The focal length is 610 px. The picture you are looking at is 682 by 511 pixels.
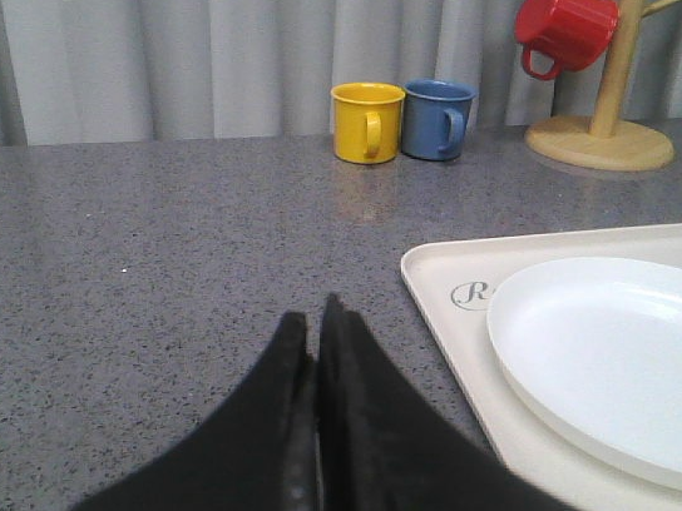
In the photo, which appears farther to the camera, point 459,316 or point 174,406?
point 459,316

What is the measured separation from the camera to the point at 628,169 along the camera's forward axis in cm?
62.8

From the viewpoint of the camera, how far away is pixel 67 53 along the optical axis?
2.026ft

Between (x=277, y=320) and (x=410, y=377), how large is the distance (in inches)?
3.68

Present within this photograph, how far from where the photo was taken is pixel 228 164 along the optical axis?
24.54 inches

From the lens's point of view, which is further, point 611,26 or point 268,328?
point 611,26

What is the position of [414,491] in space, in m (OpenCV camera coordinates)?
(0.007, 0.024, 0.064)

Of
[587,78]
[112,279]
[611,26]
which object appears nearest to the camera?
[112,279]

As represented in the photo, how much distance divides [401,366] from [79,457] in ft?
0.563

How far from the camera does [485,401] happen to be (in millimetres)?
333

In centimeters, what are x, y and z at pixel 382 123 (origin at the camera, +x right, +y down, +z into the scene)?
(4.2, -13.1, 60.5)

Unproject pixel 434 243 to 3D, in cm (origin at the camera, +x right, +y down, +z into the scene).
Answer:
(6.9, -0.9, 45.4)

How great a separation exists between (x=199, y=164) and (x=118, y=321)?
0.892 feet

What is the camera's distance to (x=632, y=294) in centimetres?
41.4

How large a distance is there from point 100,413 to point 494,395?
0.205 m

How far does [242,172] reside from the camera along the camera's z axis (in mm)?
607

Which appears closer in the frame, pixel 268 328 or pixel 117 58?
pixel 268 328

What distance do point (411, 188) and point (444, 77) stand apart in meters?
0.198

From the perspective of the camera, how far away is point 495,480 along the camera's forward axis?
67mm

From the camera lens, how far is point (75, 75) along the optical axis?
2.070ft

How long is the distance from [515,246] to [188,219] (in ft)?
0.865

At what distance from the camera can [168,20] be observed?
2.092ft

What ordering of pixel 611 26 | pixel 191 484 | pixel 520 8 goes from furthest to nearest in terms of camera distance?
pixel 520 8
pixel 611 26
pixel 191 484
